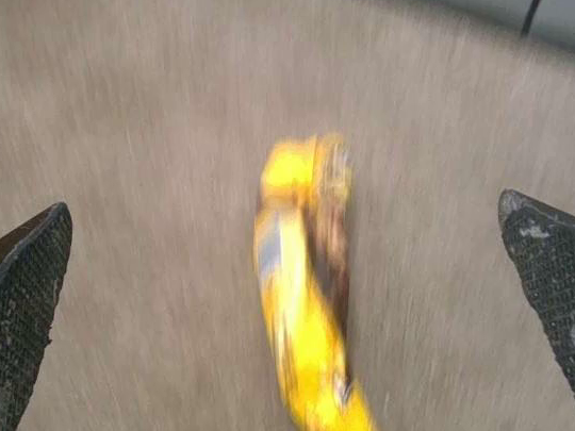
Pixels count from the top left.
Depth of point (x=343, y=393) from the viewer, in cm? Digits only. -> 25.6
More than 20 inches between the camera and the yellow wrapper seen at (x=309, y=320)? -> No.
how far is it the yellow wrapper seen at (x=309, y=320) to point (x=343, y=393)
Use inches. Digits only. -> 1.2
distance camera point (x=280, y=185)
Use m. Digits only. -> 0.307
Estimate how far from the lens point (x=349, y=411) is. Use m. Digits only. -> 0.253
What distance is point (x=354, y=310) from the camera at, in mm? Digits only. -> 295
